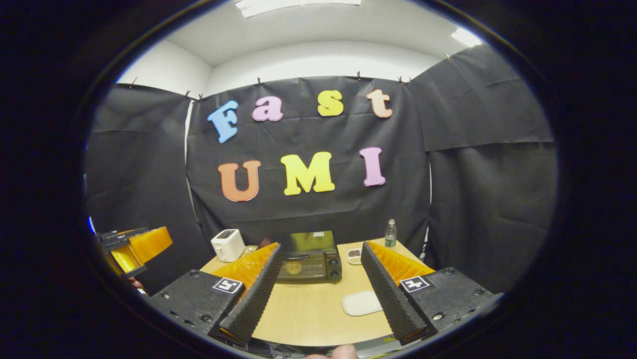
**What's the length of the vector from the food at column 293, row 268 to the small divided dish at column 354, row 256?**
353 mm

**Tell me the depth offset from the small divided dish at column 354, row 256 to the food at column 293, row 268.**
-197 mm

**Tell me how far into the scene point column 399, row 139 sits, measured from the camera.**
1091 mm

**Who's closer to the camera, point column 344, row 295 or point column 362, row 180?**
point column 344, row 295

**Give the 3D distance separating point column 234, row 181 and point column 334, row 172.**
715 mm

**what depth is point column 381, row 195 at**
1085 mm

